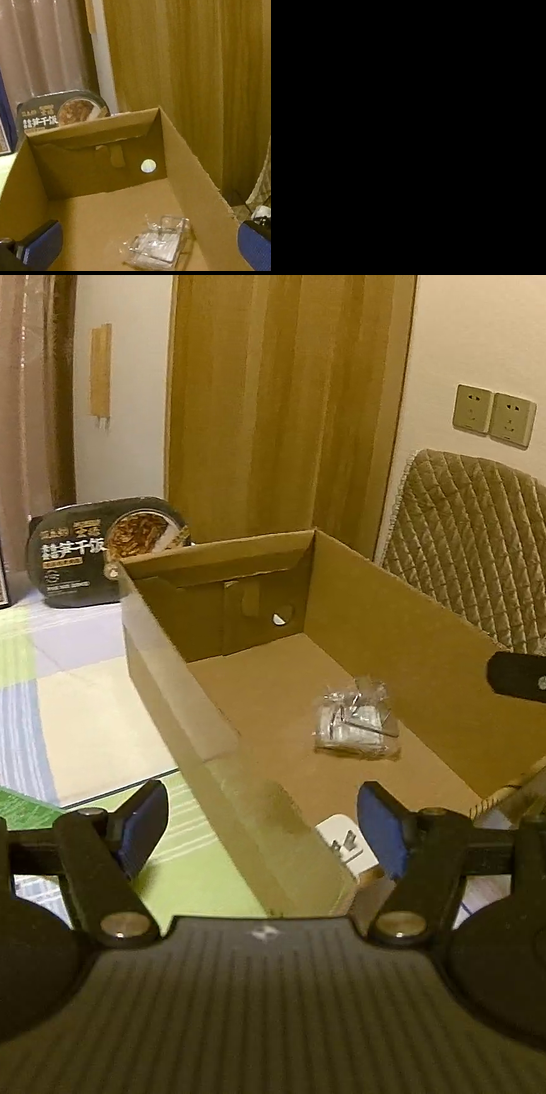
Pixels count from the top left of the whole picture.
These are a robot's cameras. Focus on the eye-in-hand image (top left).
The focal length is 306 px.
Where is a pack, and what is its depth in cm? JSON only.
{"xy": [159, 246], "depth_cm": 35.5}
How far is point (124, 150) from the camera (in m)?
0.466
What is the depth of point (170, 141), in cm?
41.6
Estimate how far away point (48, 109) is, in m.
0.602
